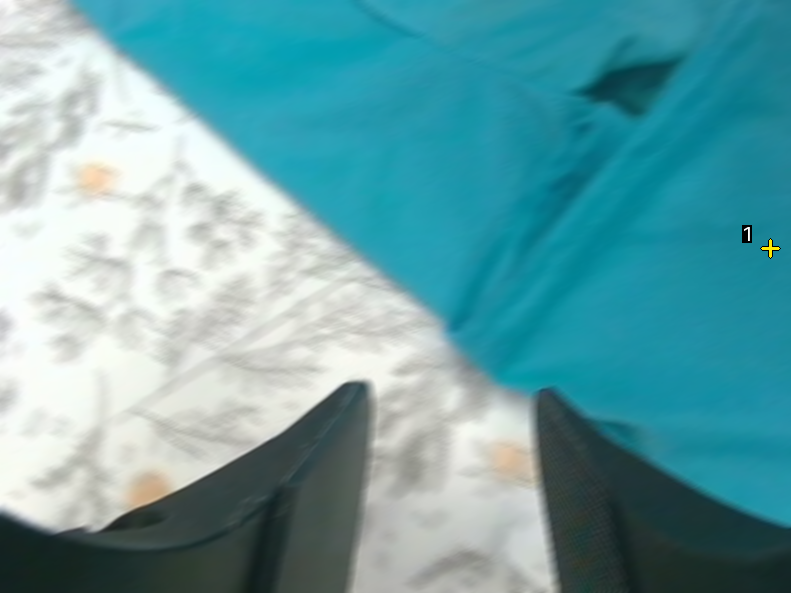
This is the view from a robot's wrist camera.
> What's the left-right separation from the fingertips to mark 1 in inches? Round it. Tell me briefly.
Should be 4 in to the right.
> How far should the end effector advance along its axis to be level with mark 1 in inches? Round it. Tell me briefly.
Mark 1: 3 in.
